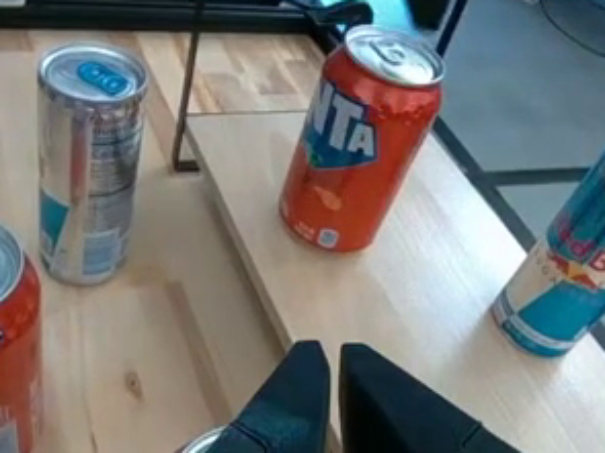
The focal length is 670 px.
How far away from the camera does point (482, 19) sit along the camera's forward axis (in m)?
3.189

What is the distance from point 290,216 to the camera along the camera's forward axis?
1.347 ft

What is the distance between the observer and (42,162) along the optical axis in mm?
351

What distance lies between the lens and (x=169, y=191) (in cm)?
48.1

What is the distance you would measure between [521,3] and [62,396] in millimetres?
3583

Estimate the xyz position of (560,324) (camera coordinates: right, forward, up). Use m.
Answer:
(0.143, 0.372, -0.055)

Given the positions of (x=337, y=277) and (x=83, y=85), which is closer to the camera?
(x=83, y=85)

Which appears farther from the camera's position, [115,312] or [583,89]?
[583,89]

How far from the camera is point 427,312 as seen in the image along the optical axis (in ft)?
1.299

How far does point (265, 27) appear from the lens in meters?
0.684

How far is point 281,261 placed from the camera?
0.395 metres

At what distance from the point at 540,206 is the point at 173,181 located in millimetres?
1886

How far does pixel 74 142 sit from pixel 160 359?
131 mm

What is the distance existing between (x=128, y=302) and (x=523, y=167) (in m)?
2.115

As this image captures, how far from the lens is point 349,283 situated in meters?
0.397

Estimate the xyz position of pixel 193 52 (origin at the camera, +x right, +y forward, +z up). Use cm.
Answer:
(-7.6, 47.2, 12.1)

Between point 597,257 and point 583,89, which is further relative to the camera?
point 583,89

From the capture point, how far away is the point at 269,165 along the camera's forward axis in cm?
45.9

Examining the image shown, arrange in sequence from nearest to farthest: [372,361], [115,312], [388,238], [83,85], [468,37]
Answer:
[372,361], [83,85], [115,312], [388,238], [468,37]

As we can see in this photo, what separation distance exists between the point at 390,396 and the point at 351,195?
0.304 meters

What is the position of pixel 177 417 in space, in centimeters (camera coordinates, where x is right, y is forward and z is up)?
(-6.8, 35.4, -10.3)

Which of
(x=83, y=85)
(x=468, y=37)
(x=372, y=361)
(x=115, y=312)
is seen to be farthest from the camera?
(x=468, y=37)

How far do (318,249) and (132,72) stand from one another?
0.150m
